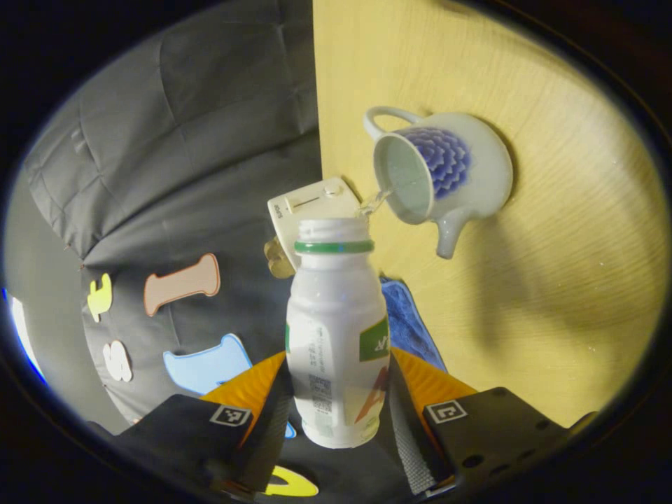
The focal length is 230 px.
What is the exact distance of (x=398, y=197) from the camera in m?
0.146

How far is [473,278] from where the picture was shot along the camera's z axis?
193 millimetres

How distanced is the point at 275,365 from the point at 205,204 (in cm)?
66.4

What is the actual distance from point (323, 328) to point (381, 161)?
0.411ft

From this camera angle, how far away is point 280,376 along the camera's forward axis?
4.02 inches

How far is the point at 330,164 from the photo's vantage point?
0.470 metres

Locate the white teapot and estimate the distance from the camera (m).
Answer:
[444,175], 0.100 m

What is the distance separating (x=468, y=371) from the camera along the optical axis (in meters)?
0.240

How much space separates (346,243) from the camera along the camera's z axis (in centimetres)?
9.9

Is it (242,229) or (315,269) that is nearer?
(315,269)

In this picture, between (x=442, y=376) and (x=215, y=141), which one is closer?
(x=442, y=376)

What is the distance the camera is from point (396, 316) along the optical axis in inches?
14.68

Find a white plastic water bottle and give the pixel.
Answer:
(335, 301)

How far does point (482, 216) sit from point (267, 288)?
52.2 cm

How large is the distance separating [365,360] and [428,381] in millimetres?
36

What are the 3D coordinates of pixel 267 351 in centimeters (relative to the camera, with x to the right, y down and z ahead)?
(-16.7, 27.8, 48.1)

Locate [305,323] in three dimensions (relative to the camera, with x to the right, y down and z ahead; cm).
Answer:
(-1.4, 3.7, 9.6)

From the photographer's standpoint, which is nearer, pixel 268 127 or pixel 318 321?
pixel 318 321

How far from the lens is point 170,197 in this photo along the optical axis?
57.0cm
